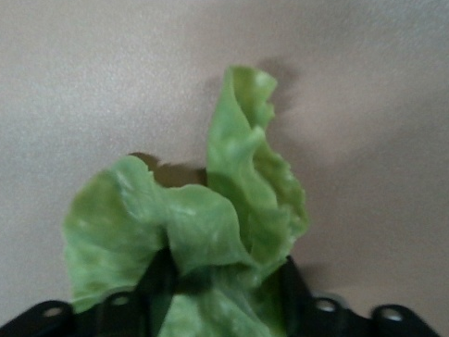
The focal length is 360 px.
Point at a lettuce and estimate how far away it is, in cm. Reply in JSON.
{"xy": [230, 230], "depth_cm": 12.0}
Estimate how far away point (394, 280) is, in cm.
14.6
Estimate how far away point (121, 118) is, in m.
0.137
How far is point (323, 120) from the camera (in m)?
0.133
